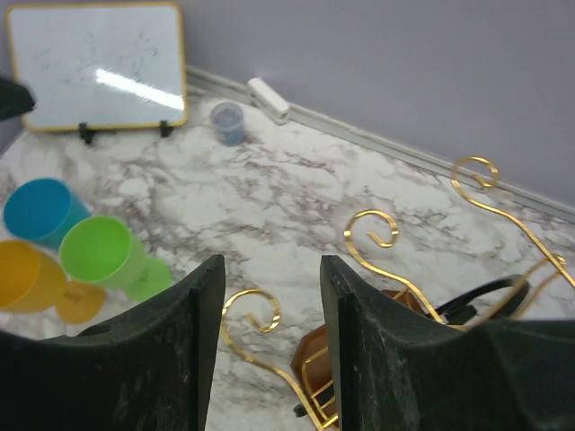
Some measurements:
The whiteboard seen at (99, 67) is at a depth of 62.8 cm.
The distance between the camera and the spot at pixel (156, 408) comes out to 7.1 cm.
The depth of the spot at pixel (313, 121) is 69.0 cm.
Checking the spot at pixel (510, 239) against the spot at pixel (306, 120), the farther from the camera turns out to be the spot at pixel (306, 120).
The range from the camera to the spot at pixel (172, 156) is 65.4 cm.
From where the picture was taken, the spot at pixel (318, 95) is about 66.5 cm away.
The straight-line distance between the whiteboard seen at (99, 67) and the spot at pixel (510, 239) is 78.2 cm.
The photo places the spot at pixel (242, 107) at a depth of 70.3 cm.
